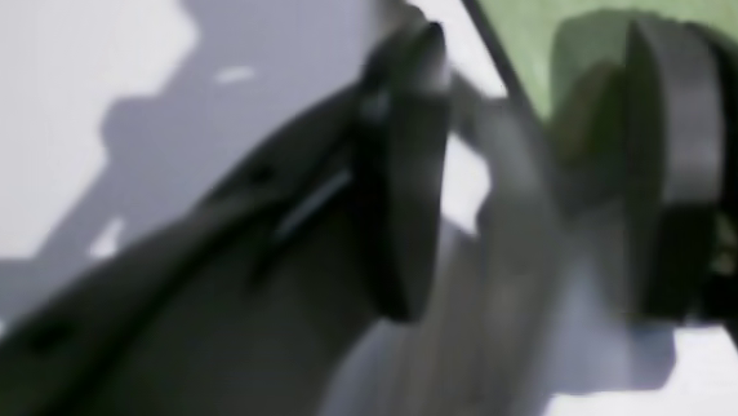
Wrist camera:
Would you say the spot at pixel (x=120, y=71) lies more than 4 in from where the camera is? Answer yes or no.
Yes
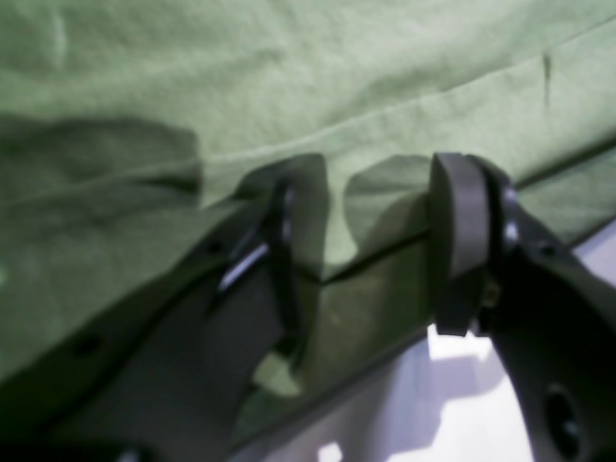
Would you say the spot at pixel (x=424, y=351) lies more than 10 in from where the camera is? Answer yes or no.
No
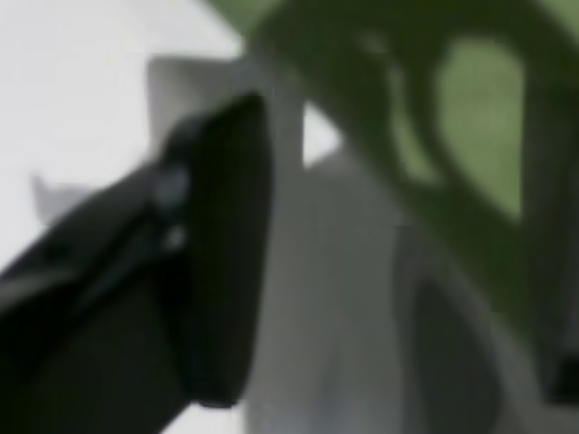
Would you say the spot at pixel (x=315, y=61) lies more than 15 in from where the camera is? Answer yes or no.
No
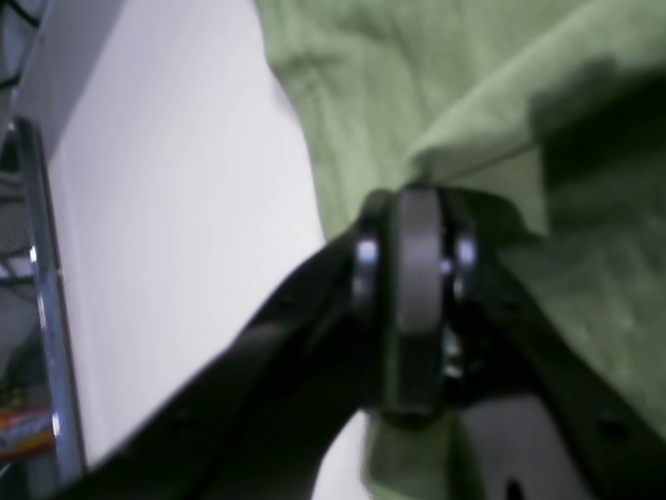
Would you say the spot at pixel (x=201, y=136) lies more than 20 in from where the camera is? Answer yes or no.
No
